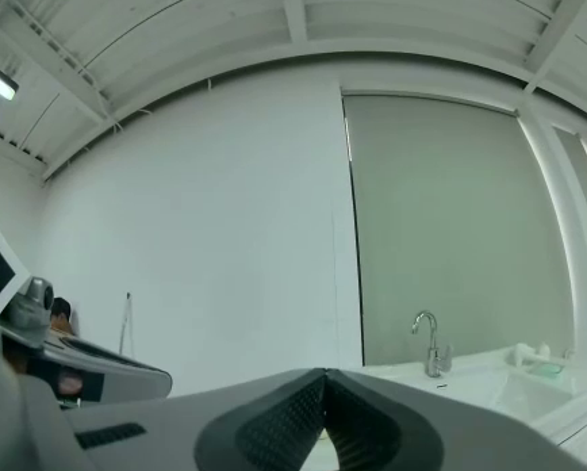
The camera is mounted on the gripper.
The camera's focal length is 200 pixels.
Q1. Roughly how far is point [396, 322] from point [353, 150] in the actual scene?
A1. about 100.0 cm

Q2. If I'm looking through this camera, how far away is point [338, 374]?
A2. about 8.5 cm

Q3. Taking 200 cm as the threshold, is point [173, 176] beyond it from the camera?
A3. no

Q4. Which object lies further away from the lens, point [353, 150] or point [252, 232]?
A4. point [353, 150]

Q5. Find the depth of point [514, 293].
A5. about 70.2 cm

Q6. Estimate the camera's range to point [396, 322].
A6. about 83.2 cm

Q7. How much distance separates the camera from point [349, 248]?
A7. about 81.4 cm

